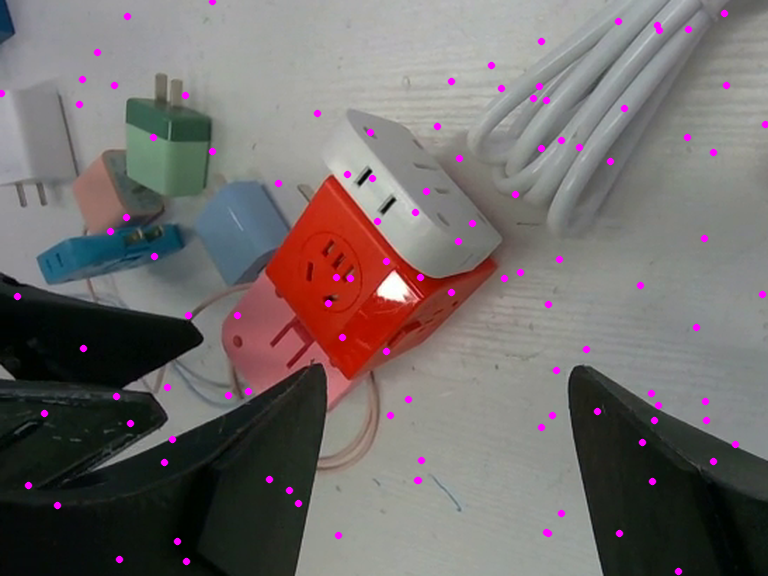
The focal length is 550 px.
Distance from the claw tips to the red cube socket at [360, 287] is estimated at 0.068 m.
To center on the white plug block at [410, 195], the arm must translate left.
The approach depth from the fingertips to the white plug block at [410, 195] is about 0.057 m.
